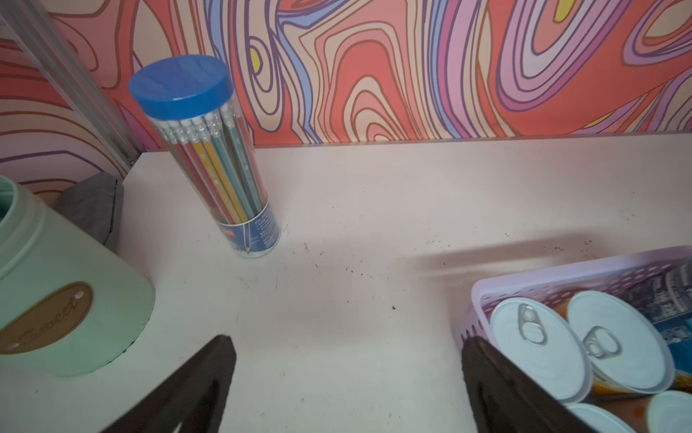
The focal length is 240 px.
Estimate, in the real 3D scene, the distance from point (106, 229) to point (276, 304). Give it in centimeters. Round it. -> roughly 25 cm
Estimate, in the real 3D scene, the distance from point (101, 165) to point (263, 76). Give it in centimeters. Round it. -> roughly 31 cm
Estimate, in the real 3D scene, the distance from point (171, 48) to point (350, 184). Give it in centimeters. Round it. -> roughly 33 cm
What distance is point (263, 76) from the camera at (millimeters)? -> roughly 403 mm
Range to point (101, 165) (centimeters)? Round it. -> roughly 41 cm
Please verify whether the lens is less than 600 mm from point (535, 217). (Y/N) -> Y
